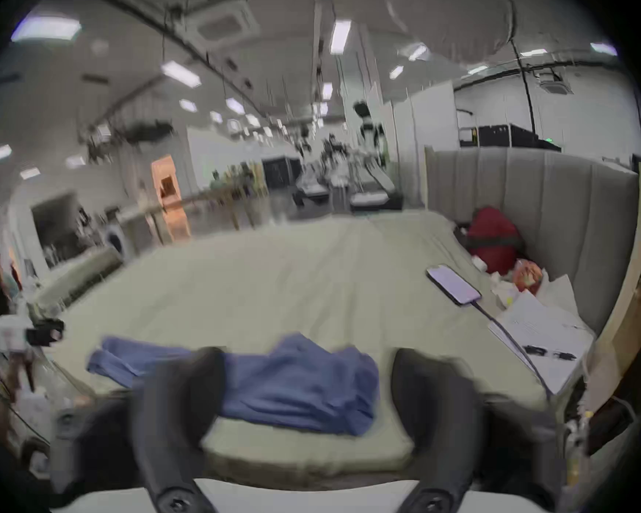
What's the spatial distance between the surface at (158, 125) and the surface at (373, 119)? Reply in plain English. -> I'd say 6.86 m.
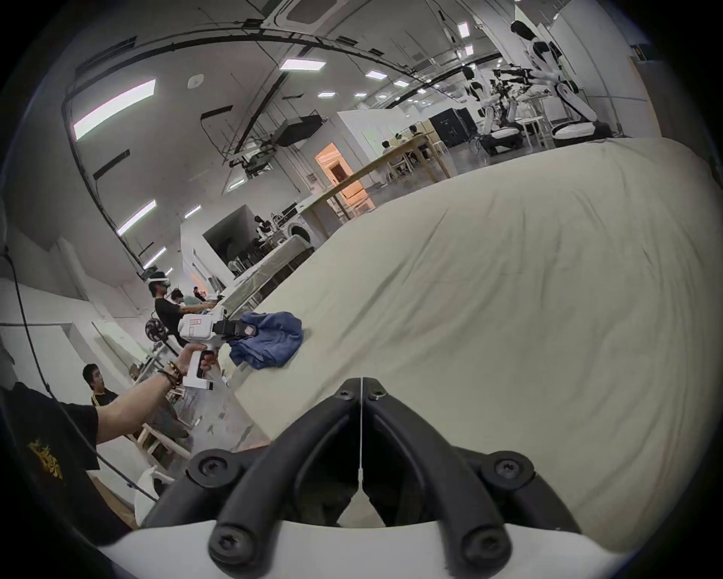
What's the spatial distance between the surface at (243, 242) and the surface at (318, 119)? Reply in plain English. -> I'd say 5.14 m.
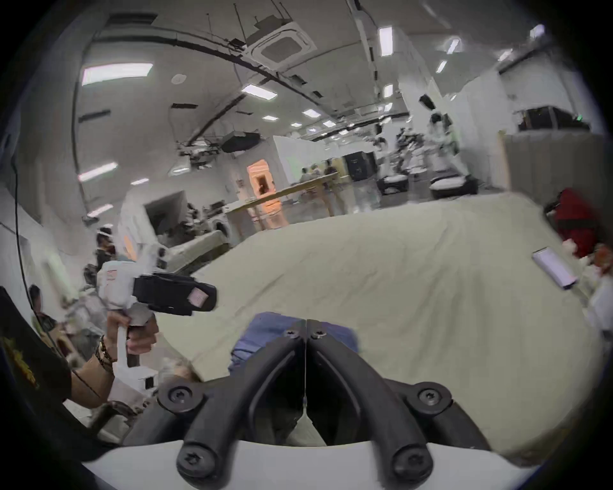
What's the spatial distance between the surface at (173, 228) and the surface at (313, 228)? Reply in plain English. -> I'd say 7.36 m.
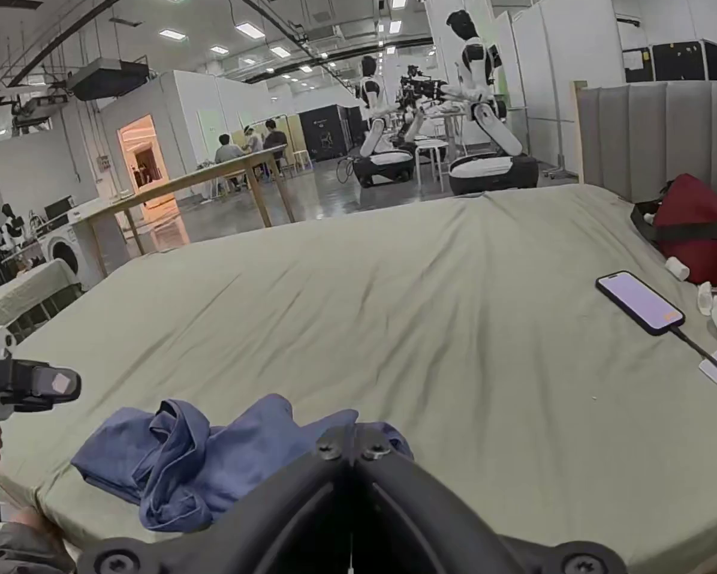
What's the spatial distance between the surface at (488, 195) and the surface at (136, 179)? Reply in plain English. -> I'd say 8.28 m.
